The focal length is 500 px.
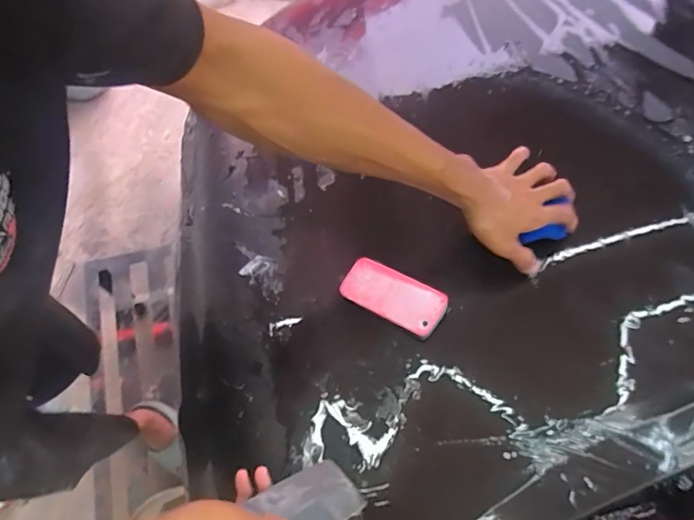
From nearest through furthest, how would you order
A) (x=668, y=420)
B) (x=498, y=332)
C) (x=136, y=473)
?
(x=668, y=420) → (x=498, y=332) → (x=136, y=473)

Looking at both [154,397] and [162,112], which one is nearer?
[154,397]

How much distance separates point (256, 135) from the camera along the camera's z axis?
15.53 inches

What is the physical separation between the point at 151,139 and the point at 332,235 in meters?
1.811

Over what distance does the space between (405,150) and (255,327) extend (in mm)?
286

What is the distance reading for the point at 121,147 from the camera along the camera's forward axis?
2.171m

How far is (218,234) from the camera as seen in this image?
0.706 meters

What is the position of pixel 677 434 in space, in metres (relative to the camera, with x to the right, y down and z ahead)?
(0.331, 0.175, 0.500)

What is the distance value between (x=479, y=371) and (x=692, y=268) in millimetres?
264

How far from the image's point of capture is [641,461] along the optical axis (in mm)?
489

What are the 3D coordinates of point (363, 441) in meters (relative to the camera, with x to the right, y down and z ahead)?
(0.017, 0.194, 0.531)

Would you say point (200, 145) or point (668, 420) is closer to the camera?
point (668, 420)

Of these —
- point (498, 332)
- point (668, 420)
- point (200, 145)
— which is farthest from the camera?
point (200, 145)

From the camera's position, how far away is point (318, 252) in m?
0.650

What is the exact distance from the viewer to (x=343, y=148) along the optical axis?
41.7 cm

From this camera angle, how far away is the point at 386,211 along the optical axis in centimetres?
67.2

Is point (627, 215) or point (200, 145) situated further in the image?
point (200, 145)

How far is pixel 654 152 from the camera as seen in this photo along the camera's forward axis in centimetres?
65.4

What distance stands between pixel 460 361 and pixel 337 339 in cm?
17.6

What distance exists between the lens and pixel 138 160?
2155mm

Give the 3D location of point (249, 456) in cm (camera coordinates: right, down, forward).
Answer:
(-10.5, 21.2, 53.8)

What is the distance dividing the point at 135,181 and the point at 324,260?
174.5 centimetres

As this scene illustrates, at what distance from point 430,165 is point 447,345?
0.917 ft
